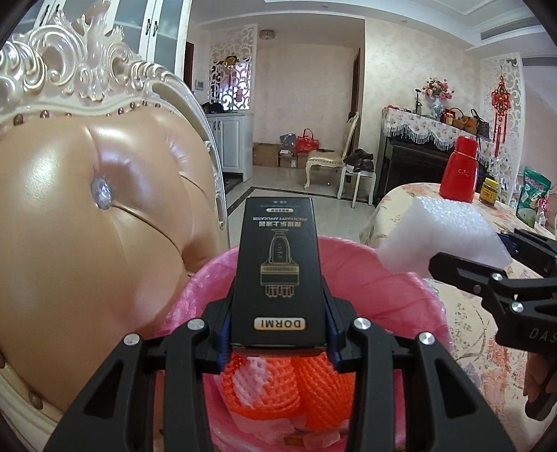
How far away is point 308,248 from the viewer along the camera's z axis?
0.108 metres

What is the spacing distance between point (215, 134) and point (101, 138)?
3096 millimetres

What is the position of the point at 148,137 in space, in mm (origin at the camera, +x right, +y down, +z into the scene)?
(-136, -93, 190)

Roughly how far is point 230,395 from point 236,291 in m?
0.130

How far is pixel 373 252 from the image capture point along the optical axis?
0.777ft

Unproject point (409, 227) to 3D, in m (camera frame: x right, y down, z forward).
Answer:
(0.081, 0.000, 0.120)

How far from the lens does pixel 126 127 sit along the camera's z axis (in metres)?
0.161

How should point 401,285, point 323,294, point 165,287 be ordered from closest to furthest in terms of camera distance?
point 323,294 → point 165,287 → point 401,285

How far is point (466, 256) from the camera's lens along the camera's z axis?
0.097 meters

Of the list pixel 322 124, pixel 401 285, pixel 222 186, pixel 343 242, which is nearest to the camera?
pixel 401 285

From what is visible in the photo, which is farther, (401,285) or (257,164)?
(257,164)

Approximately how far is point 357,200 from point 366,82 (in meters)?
1.538

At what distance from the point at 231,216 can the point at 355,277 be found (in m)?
1.978

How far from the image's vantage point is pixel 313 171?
314.7 cm

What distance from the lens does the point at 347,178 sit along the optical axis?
2685 mm

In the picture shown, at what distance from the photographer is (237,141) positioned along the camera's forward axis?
2.877 metres

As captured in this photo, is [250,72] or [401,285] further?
[250,72]

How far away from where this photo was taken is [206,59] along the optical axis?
2.562 m

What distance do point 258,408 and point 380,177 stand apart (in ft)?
8.641

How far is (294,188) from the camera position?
2958mm

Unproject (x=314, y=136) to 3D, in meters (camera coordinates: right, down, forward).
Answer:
(0.649, -1.638, 3.782)

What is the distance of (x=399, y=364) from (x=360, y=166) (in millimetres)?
2498

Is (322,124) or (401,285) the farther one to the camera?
(322,124)
